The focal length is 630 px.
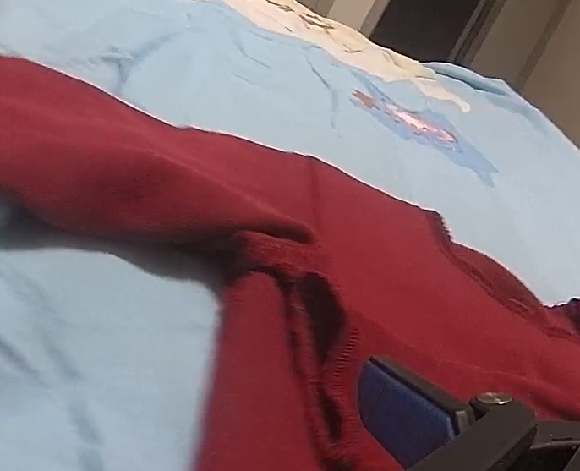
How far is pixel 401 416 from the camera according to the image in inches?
5.00

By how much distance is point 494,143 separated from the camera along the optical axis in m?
1.020

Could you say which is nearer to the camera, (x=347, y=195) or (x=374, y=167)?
(x=347, y=195)

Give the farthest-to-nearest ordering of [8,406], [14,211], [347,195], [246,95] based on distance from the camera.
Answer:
[246,95], [347,195], [14,211], [8,406]

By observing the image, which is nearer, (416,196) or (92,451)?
(92,451)

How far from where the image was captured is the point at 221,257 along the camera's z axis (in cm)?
26.5

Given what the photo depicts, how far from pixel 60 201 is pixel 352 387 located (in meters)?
0.126

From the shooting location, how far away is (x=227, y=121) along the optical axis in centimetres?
45.8

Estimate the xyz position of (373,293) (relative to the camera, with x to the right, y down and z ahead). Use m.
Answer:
(0.040, 0.027, 0.302)

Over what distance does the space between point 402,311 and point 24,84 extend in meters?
0.210

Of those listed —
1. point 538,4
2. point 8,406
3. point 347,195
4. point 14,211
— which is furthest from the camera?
point 538,4

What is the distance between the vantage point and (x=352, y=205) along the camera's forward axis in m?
0.392

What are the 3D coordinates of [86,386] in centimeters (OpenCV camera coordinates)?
(-5.9, 4.5, 17.8)

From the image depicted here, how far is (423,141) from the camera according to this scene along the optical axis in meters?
0.777

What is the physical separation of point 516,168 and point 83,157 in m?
0.829

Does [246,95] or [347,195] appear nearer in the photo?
[347,195]

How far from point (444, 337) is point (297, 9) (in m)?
1.211

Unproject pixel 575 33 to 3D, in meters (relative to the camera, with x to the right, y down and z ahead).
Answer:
(1.356, -0.891, 2.614)

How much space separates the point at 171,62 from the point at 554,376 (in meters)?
0.377

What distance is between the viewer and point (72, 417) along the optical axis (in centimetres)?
16.5

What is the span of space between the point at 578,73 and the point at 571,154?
4.929 ft

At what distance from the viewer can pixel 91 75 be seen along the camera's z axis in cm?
35.9

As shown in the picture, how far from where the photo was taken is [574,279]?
0.617 m
